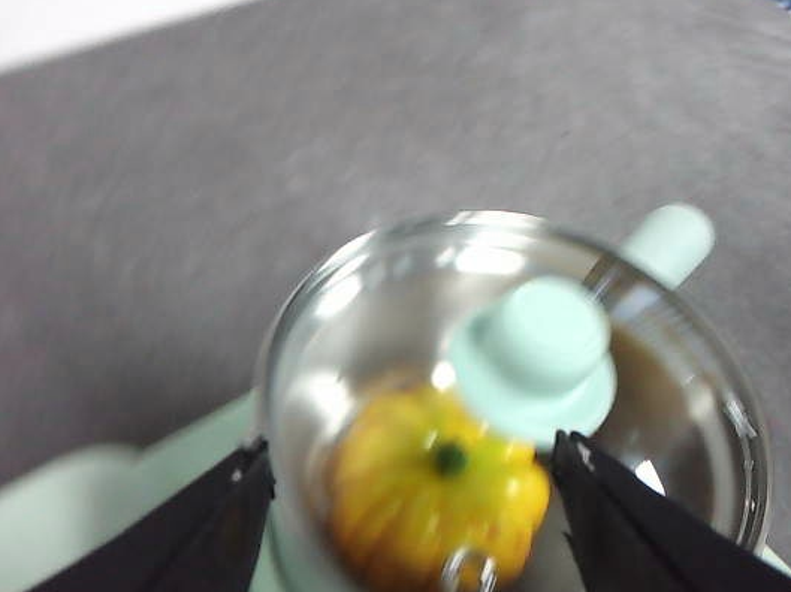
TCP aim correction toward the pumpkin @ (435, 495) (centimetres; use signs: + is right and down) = [0.5, 6.7]
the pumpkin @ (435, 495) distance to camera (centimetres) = 21.9
